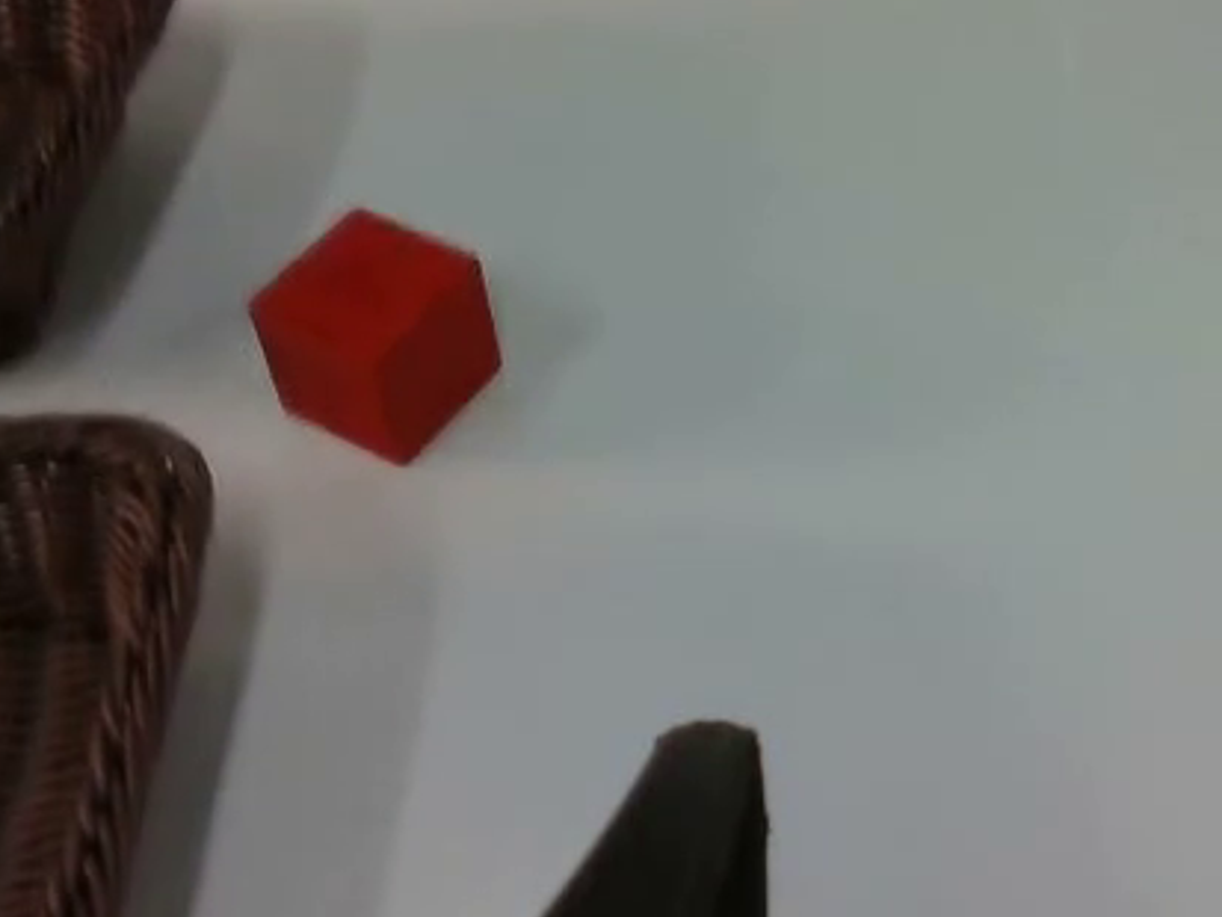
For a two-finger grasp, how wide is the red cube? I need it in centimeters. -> 6.7 cm.
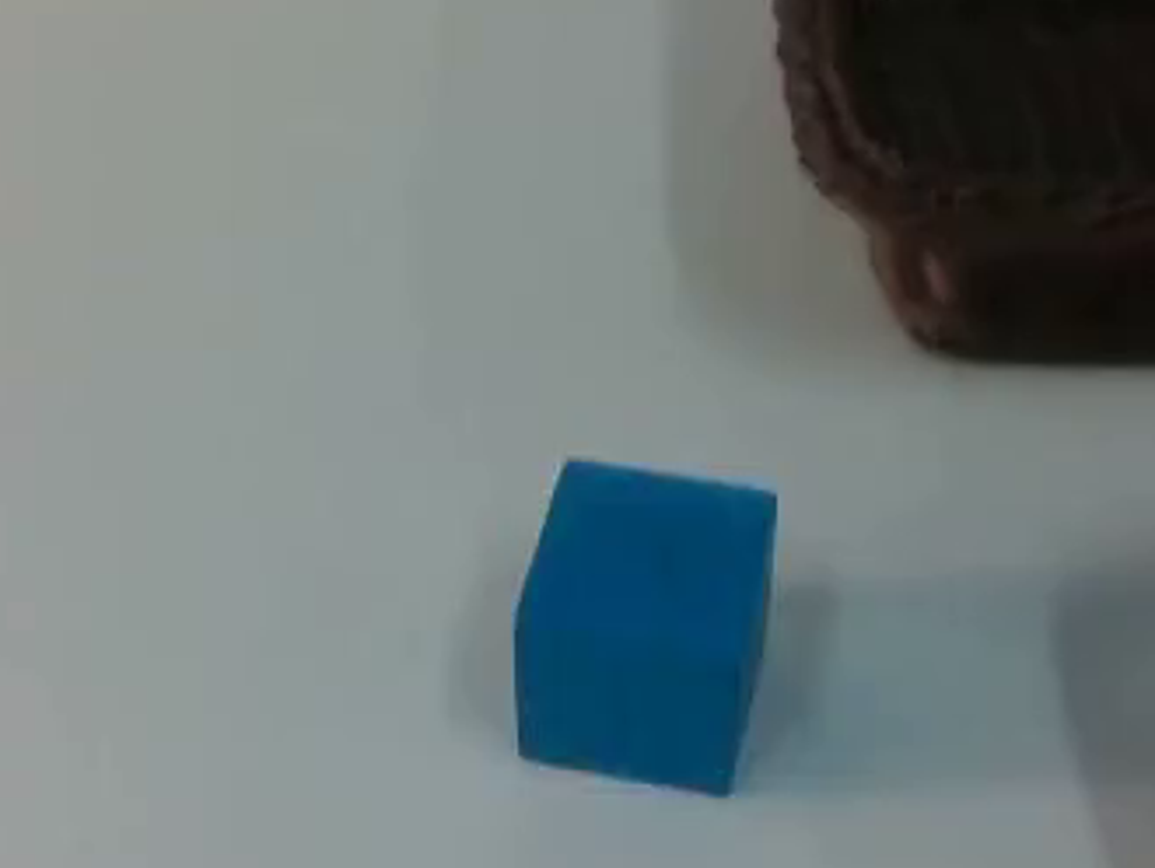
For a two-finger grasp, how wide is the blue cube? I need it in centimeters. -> 5.1 cm.
